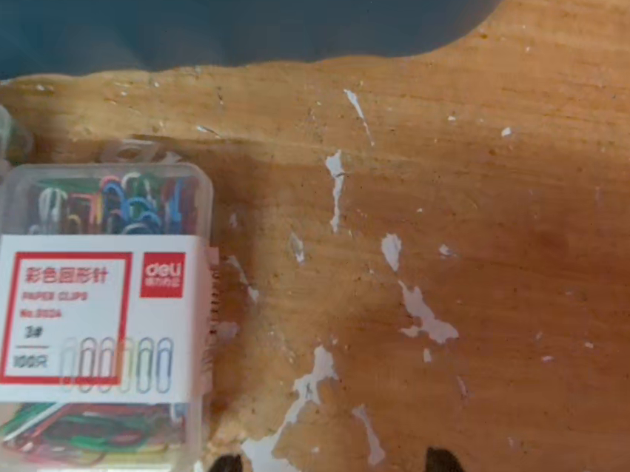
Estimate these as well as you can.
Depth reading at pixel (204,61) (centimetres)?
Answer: The photo places pixel (204,61) at a depth of 14.6cm.
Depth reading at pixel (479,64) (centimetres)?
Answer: The photo places pixel (479,64) at a depth of 15.3cm.
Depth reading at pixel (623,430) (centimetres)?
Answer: The photo places pixel (623,430) at a depth of 13.5cm.
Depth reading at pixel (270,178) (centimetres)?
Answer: The photo places pixel (270,178) at a depth of 15.0cm.
